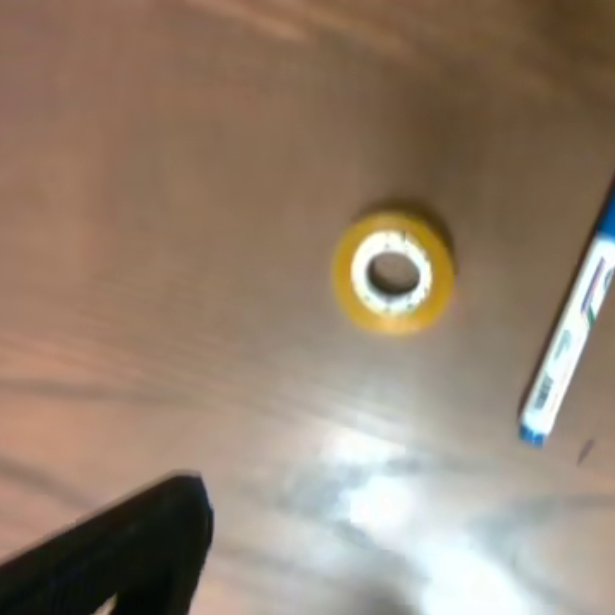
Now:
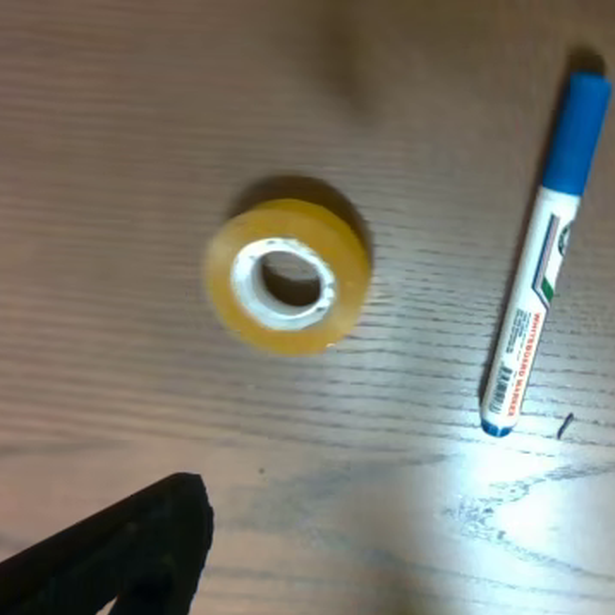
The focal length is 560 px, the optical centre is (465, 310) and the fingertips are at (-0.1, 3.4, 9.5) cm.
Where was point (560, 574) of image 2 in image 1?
[557, 610]
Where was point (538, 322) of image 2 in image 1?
[580, 344]
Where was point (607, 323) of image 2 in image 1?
out of view
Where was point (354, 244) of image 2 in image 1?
[447, 257]
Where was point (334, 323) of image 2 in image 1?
[420, 313]
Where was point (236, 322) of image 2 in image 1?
[344, 298]
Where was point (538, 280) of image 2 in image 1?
[585, 308]
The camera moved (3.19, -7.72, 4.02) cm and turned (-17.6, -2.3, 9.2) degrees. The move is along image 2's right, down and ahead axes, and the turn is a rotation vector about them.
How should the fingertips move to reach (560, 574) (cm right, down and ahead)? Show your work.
In image 1: (557, 610)
Lens distortion: small
With the camera's turn undone = (557, 610) rotated by (17.6, 2.3, -9.2) degrees = (599, 399)
Shift in y = 399 - 574 = -175 px
Pixels from centre = 399 - 310 = 89 px
Depth = (focal length * move down - pixels from centre * move ahead) / shift = (560 * (-7.72) - 89 * 4.02) / (-175) = (-4323.2 - 357.78) / (-175) = -4680.98 / (-175) = 26.7 cm
Right of the camera = (x - centre x) * depth / focal length = (560 - 465) * 26.7 / 560 = 4.5 cm
Down from the camera = (y - centre y) * depth / focal length = (574 - 310) * 26.7 / 560 = 12.6 cm
From the fingertips = (right, down, depth) - fingertips = (4.5, 12.6, 26.7) - (-0.1, 3.4, 9.5) = (4.6, 9.2, 17.2) cm
Between the fingers? no
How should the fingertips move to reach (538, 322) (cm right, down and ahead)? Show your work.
In image 1: (580, 344)
Lens distortion: small
With the camera's turn undone = (580, 344) rotated by (17.6, 2.3, -9.2) degrees = (598, 147)
Shift in y = 147 - 322 = -175 px
Pixels from centre = 147 - 310 = -163 px
Depth = (focal length * move down - pixels from centre * move ahead) / shift = (560 * (-7.72) - (-163) * 4.02) / (-175) = (-4323.2 - (-655.26)) / (-175) = -3667.94 / (-175) = 21.0 cm
Right of the camera = (x - centre x) * depth / focal length = (538 - 465) * 21.0 / 560 = 2.7 cm
Down from the camera = (y - centre y) * depth / focal length = (322 - 310) * 21.0 / 560 = 0.5 cm
From the fingertips = (right, down, depth) - fingertips = (2.7, 0.5, 21.0) - (-0.1, 3.4, 9.5) = (2.8, -2.9, 11.5) cm
Between the fingers? no
